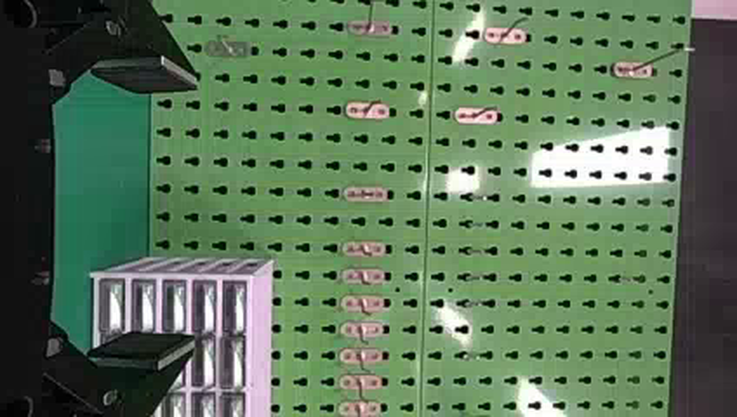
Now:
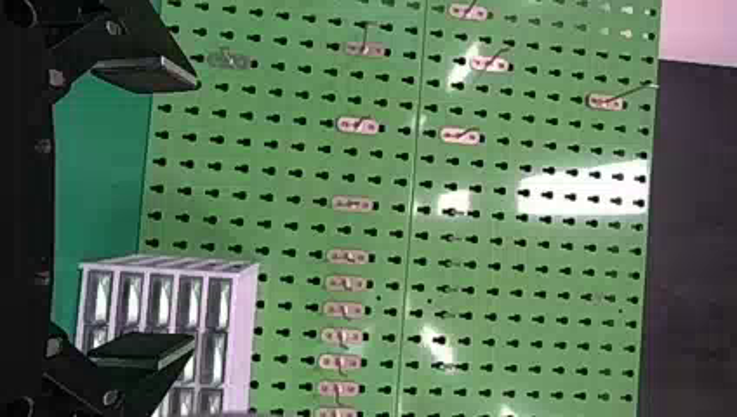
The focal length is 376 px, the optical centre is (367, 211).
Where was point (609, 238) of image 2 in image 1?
[638, 216]
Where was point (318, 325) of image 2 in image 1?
[338, 320]
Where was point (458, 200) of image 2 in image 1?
[476, 184]
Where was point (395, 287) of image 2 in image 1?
[414, 278]
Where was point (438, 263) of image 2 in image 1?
[458, 251]
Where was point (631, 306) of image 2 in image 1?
[663, 286]
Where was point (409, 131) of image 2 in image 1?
[422, 113]
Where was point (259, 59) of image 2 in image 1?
[260, 46]
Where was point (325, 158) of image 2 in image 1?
[335, 147]
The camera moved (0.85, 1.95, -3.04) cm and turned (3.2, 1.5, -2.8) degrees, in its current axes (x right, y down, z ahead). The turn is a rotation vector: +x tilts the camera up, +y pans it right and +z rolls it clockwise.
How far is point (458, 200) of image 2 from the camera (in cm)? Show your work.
Same point in image 1: (476, 184)
Lens distortion: small
With the camera's turn undone = (476, 184) rotated by (-3.2, -1.5, 2.8) degrees = (466, 210)
Disparity in y = 210 - 200 = 10 px
Pixels from centre = 210 - 211 = -1 px
Depth = (focal length * move down - pixels from centre * move ahead) / disparity = (376 * 1.95 - (-1) * (-3.04)) / 10 = (733.2 - 3.04) / 10 = 730.16 / 10 = 73.0 cm
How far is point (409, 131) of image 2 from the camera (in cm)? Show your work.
Same point in image 1: (422, 113)
Lens distortion: small
With the camera's turn undone = (422, 113) rotated by (-3.2, -1.5, 2.8) degrees = (415, 138)
Disparity in y = 138 - 131 = 7 px, too small to triangulate
Depth ~ 74.8 cm
